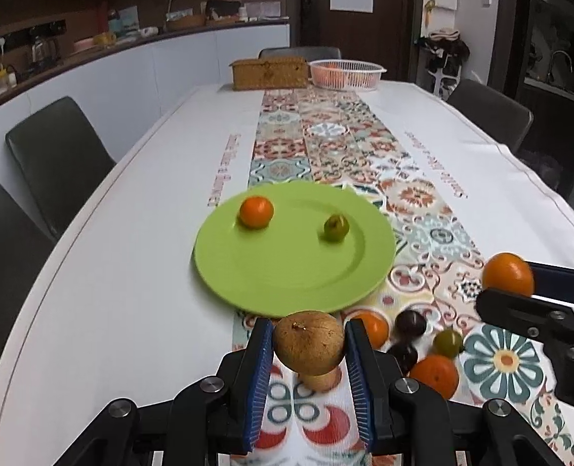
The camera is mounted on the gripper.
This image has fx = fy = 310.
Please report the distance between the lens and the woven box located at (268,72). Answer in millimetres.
949
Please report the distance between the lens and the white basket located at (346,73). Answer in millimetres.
919
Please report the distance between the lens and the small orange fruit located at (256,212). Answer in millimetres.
360
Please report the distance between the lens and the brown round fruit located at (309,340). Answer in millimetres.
102
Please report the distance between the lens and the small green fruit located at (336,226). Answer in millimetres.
342
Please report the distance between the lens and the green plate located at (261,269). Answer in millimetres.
326
